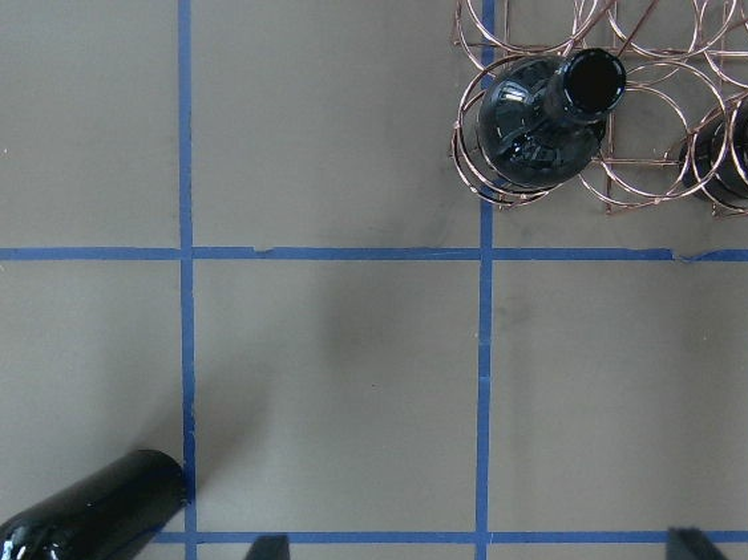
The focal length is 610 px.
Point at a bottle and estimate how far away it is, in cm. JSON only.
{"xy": [553, 142], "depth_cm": 31.9}
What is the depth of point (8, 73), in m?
0.491
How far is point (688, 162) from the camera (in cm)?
47.0
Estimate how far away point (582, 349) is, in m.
0.512
